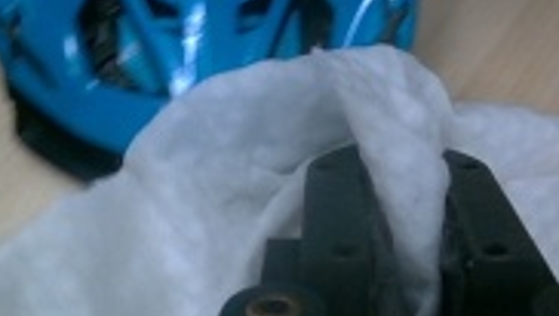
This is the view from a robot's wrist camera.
What's the camera depth reading for the white wipe at pixel (185, 240)? (in mm) A rough figure will do.
The depth is 90 mm.
Straight-line distance, point (50, 124) to the white wipe at pixel (185, 240)? (in mm) A rough figure will do.
I'd say 30 mm.
please estimate depth for point (29, 228)
(in mm) A rough figure will do.
It's roughly 92 mm from the lens.
Where along the depth axis is point (348, 78), counting from the camera? (in mm) A rough figure will do.
It's roughly 87 mm from the lens.
Estimate the true distance between point (262, 111) and point (539, 142). (in mm) A rough figure will do.
It's about 45 mm.
what is distance of point (262, 111) to the camera
(in mm) A rough figure will do.
Its depth is about 90 mm.
